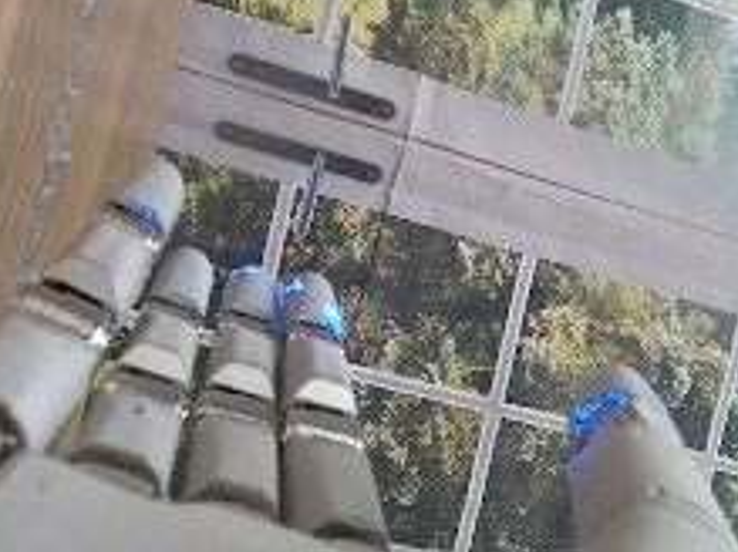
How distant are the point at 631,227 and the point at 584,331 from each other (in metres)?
0.086

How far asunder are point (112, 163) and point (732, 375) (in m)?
0.515

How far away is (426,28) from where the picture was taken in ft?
1.906

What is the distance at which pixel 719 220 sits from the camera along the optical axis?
24.70 inches

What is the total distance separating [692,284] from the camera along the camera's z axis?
62.4 cm

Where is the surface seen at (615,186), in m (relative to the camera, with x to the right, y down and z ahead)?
(0.195, -0.064, 0.610)

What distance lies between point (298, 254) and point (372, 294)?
0.063 metres

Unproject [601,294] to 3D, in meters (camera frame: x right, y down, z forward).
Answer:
(0.186, 0.015, 0.610)

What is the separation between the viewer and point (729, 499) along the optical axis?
0.635 meters

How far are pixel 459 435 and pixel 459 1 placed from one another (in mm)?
308

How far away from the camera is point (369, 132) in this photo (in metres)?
0.573

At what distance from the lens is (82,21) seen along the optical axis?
0.906 feet

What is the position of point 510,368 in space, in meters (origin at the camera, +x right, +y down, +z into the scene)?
(0.112, 0.069, 0.597)

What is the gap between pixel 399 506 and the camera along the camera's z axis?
580 millimetres

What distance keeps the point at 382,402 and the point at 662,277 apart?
0.248 m

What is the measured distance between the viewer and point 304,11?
56.4 centimetres

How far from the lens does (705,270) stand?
0.626m

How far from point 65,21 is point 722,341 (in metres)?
0.560
